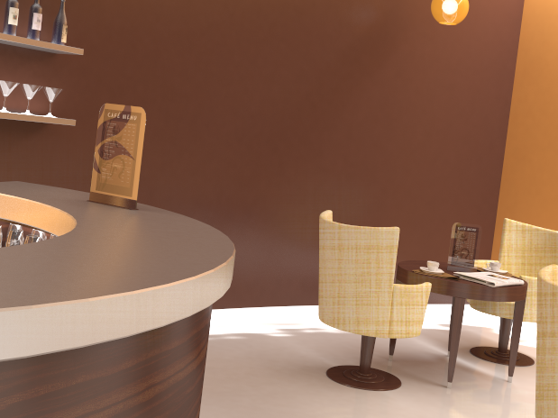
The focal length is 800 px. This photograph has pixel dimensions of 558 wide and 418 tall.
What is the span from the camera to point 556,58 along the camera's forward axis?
22.7 ft

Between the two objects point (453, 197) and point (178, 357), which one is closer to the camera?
point (178, 357)

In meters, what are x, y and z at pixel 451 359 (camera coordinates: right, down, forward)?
(1.09, 0.95, 5.09)

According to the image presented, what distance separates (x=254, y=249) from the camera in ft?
20.4

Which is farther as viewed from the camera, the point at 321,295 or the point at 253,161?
the point at 253,161

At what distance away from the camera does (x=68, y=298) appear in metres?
1.61

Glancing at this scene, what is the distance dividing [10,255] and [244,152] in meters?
4.11

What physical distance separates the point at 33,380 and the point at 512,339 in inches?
170

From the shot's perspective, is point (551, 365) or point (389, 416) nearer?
point (551, 365)

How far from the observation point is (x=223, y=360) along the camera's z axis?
5.15 meters

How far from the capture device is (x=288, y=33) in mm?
6109

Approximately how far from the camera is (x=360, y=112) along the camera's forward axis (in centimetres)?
661

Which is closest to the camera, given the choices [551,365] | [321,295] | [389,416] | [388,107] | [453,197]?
[551,365]

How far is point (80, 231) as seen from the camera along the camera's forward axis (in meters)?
2.51

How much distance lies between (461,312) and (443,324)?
1.96 m

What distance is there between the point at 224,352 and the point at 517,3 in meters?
4.32

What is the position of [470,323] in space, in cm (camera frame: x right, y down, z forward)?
(170, 102, 713)

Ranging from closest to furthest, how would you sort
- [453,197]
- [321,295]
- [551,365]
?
[551,365] → [321,295] → [453,197]

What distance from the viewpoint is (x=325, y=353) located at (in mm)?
5593

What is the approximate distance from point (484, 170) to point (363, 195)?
1.36 meters

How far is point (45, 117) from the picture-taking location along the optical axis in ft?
15.0

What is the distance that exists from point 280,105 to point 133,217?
3334 millimetres

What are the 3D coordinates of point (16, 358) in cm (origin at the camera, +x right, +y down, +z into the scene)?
(-49, 28, 152)
